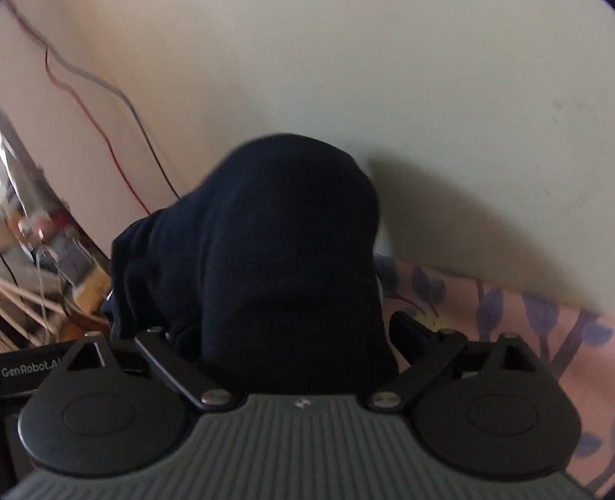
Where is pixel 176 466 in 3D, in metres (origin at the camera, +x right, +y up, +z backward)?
(-0.022, -0.038, -0.036)

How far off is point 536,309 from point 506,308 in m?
0.02

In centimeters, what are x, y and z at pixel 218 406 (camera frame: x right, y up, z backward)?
(-1.9, -3.4, -5.5)

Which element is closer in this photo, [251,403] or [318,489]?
[318,489]

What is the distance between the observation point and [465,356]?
7.9 cm

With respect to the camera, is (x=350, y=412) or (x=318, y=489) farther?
(x=350, y=412)

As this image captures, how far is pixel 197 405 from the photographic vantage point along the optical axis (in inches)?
2.15

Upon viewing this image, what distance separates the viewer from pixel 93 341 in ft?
0.23

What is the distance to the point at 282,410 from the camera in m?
0.05

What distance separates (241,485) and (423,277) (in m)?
0.16

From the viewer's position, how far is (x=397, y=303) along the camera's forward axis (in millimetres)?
161

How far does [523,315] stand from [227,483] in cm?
14.3

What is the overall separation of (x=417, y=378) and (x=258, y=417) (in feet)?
0.13

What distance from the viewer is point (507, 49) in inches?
2.74

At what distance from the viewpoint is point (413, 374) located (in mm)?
67

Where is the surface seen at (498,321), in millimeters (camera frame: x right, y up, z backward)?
(101, -36, -118)

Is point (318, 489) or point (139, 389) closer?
point (318, 489)

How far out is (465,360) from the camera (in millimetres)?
79

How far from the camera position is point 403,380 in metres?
0.06
